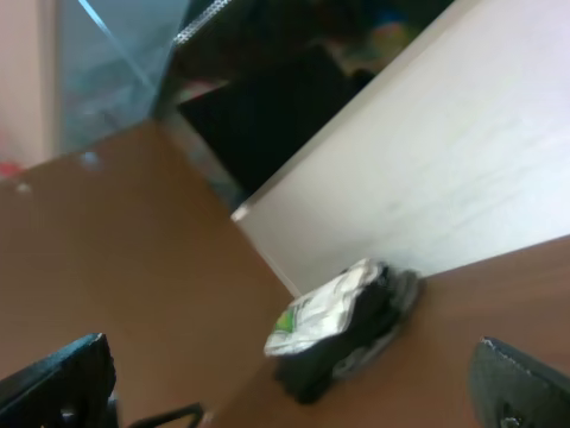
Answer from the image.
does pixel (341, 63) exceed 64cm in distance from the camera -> yes
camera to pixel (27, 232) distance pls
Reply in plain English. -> About 86.5cm.
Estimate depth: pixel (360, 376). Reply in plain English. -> It's roughly 65.3cm from the lens.
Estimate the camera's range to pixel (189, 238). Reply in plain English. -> I'd say 103.8cm.
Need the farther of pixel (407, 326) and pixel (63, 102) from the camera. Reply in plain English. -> It's pixel (63, 102).
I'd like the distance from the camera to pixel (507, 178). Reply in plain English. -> About 60.6cm.
